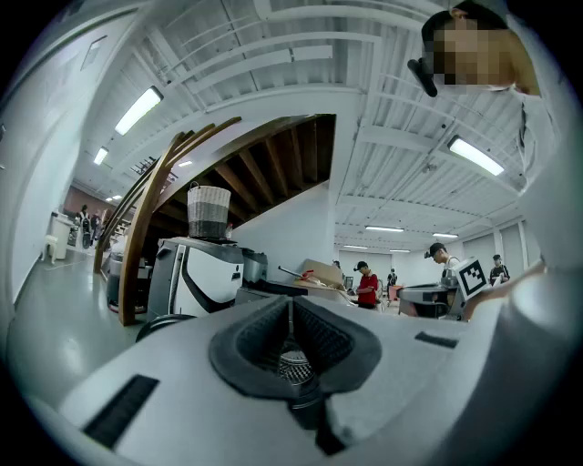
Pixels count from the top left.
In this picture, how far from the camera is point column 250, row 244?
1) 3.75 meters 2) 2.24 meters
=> 2) 2.24 meters
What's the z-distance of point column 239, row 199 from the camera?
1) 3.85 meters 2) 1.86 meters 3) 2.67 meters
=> 2) 1.86 meters
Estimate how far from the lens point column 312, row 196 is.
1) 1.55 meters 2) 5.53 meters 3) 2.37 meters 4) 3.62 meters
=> 3) 2.37 meters
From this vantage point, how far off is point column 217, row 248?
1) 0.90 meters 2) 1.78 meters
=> 1) 0.90 meters
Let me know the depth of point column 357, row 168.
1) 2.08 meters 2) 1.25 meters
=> 1) 2.08 meters
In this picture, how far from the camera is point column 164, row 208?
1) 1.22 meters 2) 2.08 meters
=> 1) 1.22 meters
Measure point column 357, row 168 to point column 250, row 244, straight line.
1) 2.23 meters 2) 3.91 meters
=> 1) 2.23 meters
